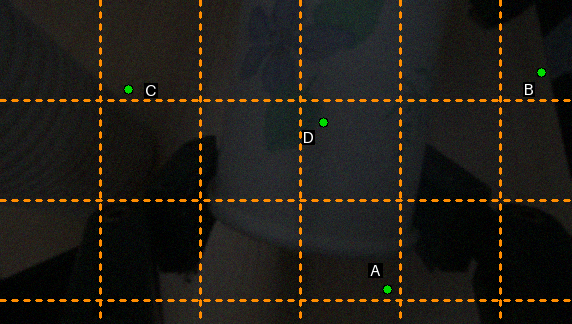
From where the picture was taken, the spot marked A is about 14cm away.
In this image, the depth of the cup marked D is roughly 5cm.
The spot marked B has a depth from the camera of 18cm.
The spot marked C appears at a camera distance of 19cm.
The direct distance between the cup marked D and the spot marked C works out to 18cm.
